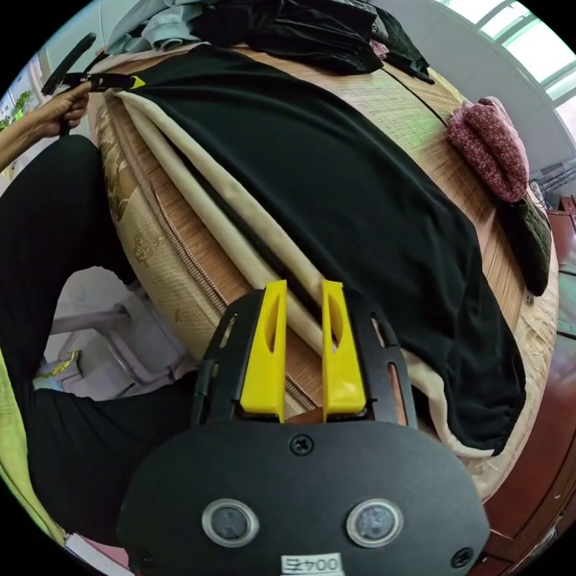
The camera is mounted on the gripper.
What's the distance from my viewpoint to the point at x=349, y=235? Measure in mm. Roughly 233mm.
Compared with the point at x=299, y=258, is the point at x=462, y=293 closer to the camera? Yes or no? No.
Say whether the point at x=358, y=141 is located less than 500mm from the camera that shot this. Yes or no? Yes.
